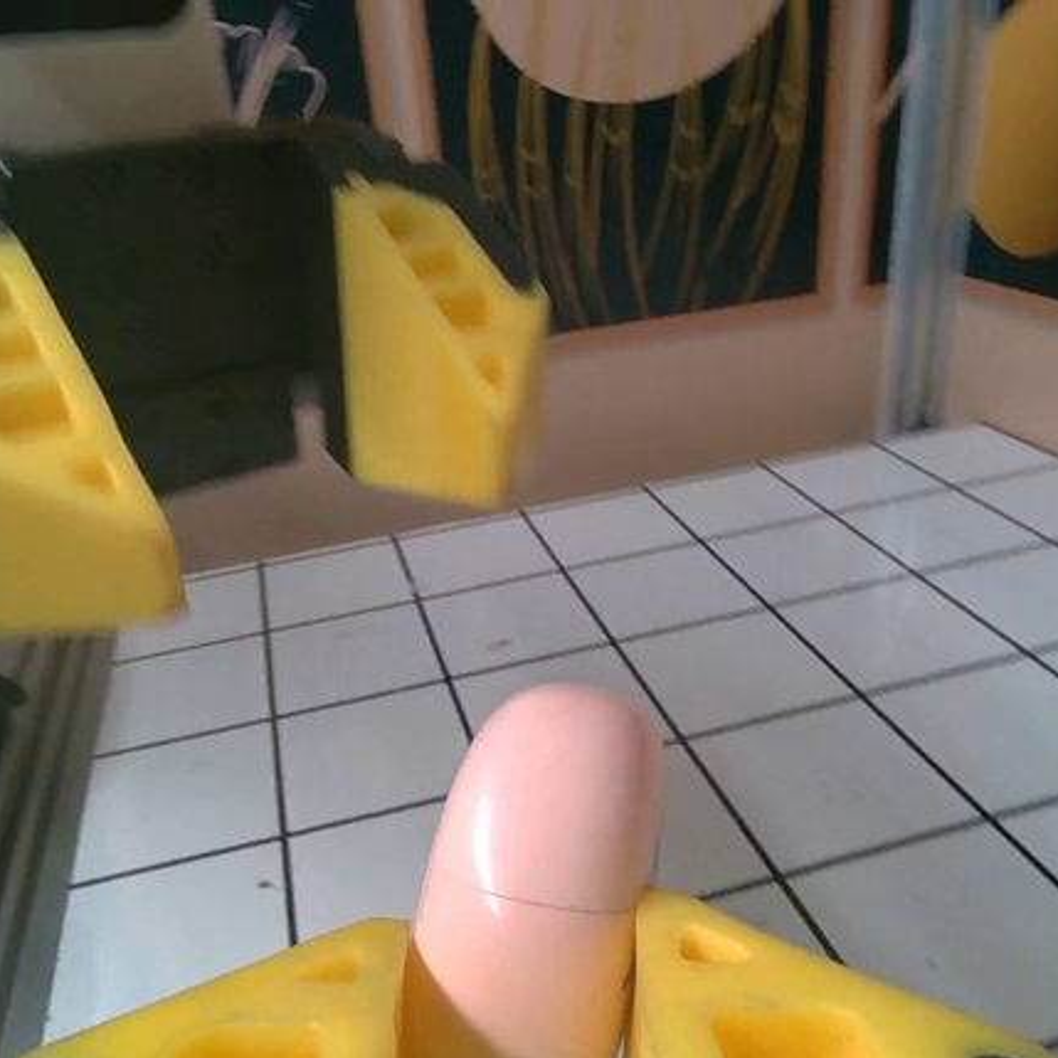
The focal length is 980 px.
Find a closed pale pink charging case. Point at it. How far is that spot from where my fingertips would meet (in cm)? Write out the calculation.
Where the fingertips would meet: at (511, 961), depth ≈ 9.3 cm
Closed pale pink charging case: at (541, 901), depth ≈ 8.2 cm
Forward = object depth - fingertip depth = 8.2 - 9.3 = -1.1 cm
Right of the fingertips ≈ 0.2 cm
Down from the fingertips ≈ -0.9 cm
Distance = √(forward² + right² + down²) = √((-1.1)² + 0.2² + (-0.9)²) = 1.4 cm
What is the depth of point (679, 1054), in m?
0.06
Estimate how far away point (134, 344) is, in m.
0.18
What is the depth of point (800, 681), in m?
0.52
